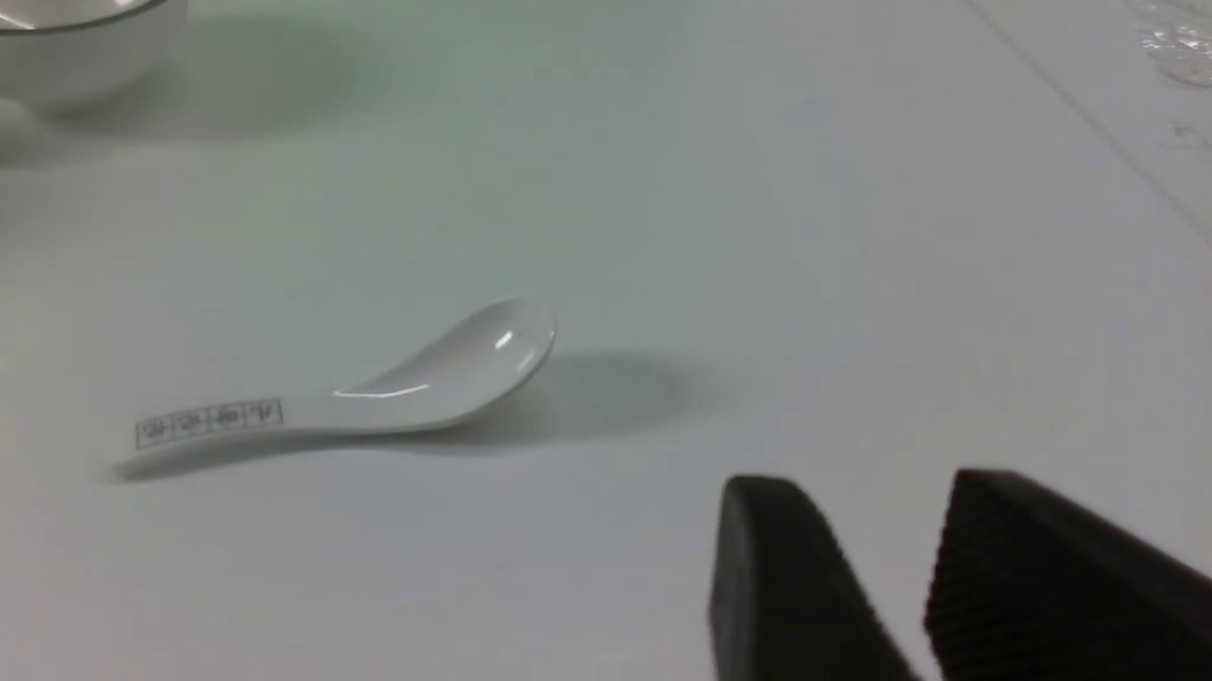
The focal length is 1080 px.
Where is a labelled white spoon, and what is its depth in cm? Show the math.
Position in the image: (485, 356)
Edges: (127, 476), (555, 337)
Size in the image = sqrt((555 - 127)^2 + (476 - 337)^2) = 450 px
Physical size: about 12.7 cm
Depth = focal length * physical size / size in the image = 1080 * 12.7 / 450 = 30.5 cm
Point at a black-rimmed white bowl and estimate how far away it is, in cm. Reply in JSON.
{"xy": [80, 44], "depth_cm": 41.2}
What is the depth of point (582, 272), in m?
0.390
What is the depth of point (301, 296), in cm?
37.2
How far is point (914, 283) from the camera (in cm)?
39.3
